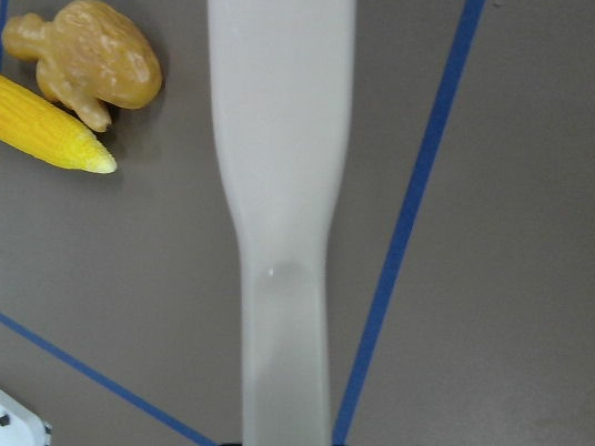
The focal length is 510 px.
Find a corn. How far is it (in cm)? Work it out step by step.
Position in the image: (1, 108)
Endpoints: (13, 146), (39, 98)
Size in the image = √((39 - 13)² + (146 - 98)²) = 55 px
Real size ≈ 4.5 cm
Distance = focal length × real size / size in the image = 510 × 4.5 / 55 = 41.7 cm
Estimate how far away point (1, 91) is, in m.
0.43
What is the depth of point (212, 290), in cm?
39.5
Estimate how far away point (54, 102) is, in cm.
43.5
